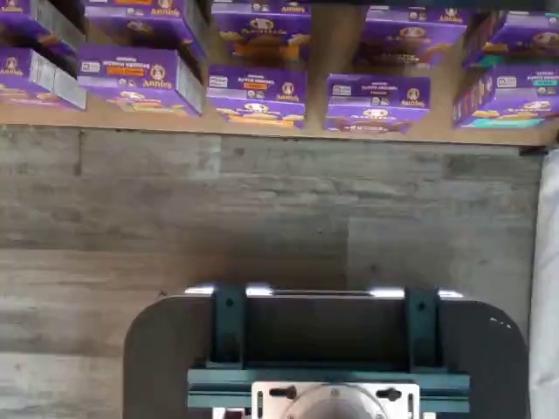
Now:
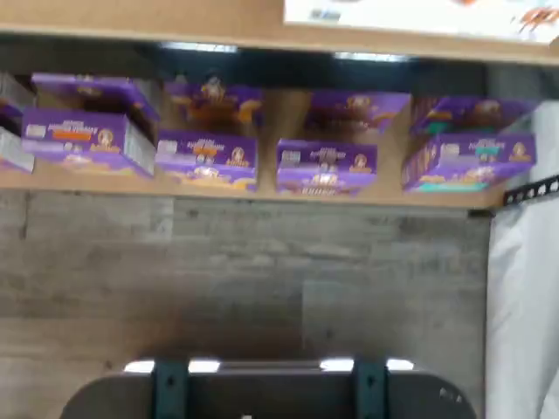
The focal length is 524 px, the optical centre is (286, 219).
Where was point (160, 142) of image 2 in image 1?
[210, 78]
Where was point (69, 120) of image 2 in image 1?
[122, 56]
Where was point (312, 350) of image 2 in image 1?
[358, 283]
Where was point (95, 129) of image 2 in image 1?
[148, 65]
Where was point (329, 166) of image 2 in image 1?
[380, 100]
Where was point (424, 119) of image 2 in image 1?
[479, 52]
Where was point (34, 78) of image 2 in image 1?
[86, 13]
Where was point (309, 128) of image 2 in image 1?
[358, 62]
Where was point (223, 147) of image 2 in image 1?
[272, 83]
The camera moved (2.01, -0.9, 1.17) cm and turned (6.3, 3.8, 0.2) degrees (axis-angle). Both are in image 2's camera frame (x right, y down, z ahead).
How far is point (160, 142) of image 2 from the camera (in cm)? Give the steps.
In image 1: (210, 78)
Lens distortion: small
With the camera's turn undone = (210, 78) rotated by (-6.3, -3.8, -0.2) degrees = (176, 137)
Disparity in x = 176 − 160 = 16 px
Pixels from centre = 176 − 286 = -110 px
Depth = (focal length × move right − pixels from centre × move ahead) / disparity = (524 × 2.01 − (-110) × 1.17) / 16 = (1053.24 − (-128.7)) / 16 = 1181.94 / 16 = 73.9 cm
